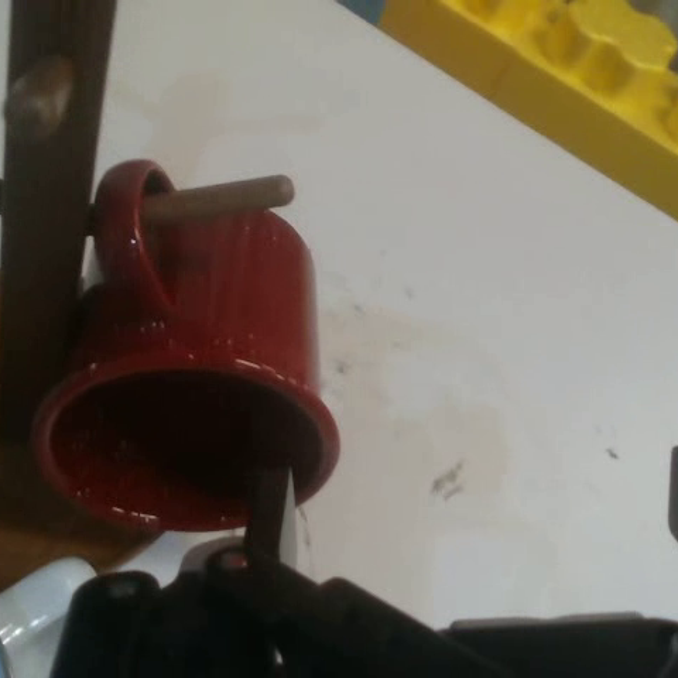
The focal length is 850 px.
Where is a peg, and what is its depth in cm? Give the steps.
Position in the image: (223, 198)
Edges: (142, 212), (292, 189)
Apparent size = sqrt((292 - 142)^2 + (212 - 189)^2) = 152 px
Actual size ≈ 4.6 cm
Depth = focal length * actual size / apparent size = 850 * 4.6 / 152 = 25.7 cm
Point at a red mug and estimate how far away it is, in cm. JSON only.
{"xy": [202, 353], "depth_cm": 25.4}
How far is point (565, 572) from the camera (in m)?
0.413
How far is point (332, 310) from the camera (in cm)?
46.6
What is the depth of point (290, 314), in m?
0.287
